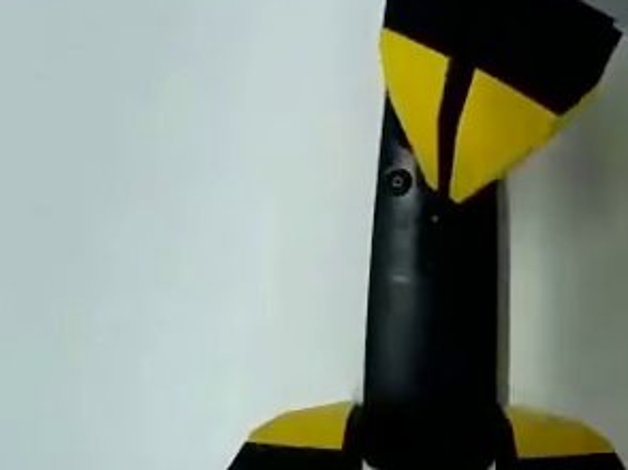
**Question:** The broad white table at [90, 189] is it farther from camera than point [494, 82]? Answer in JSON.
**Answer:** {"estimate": true}

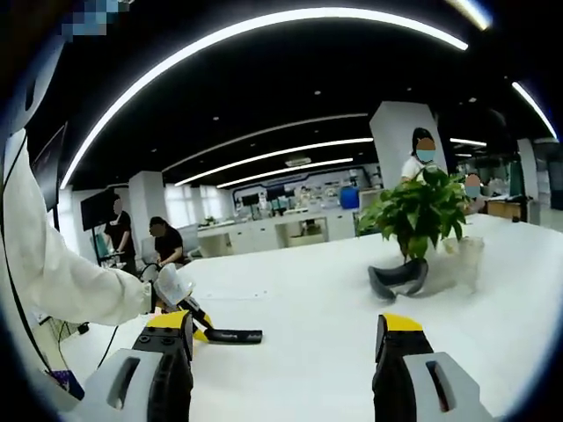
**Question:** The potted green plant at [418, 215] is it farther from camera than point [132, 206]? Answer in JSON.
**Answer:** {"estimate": false}

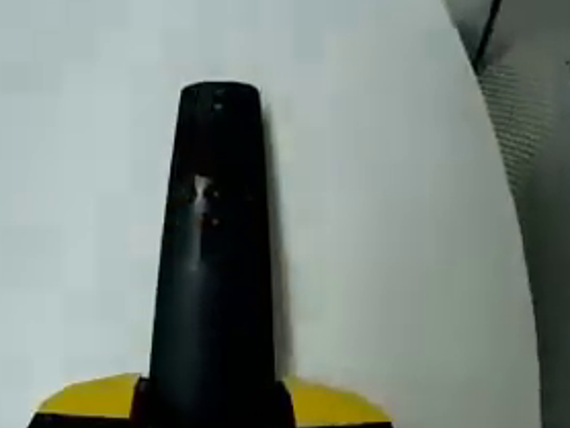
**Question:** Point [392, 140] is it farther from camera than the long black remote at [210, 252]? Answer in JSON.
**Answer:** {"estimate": true}

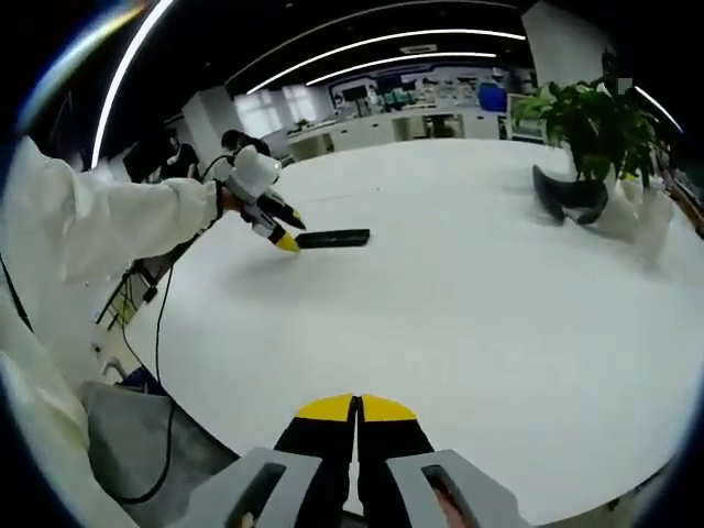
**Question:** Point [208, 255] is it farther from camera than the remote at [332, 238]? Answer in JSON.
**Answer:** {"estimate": true}

